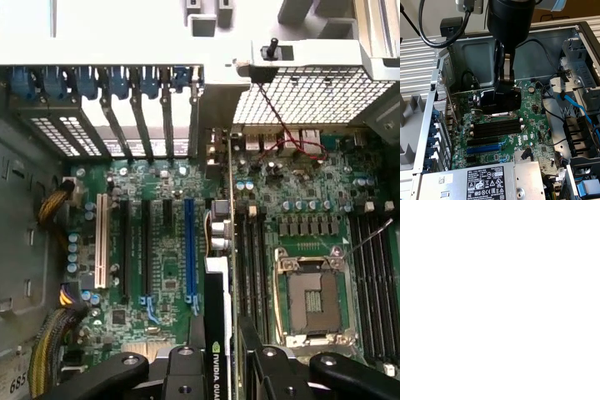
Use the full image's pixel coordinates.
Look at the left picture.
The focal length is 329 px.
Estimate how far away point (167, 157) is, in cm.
32.8
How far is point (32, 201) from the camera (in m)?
0.257
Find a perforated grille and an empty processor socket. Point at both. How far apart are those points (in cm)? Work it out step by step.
Perforated grille: at (313, 100), depth ≈ 26.2 cm
Empty processor socket: at (313, 301), depth ≈ 31.0 cm
Difference in the image plane ≈ 17.6 cm
Depth difference = 31.0 - 26.2 = 4.8 cm
Distance = sqrt(difference in the image plane^2 + depth difference^2) = sqrt(17.6^2 + 4.8^2) = 18.2 cm
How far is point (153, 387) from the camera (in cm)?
9.0
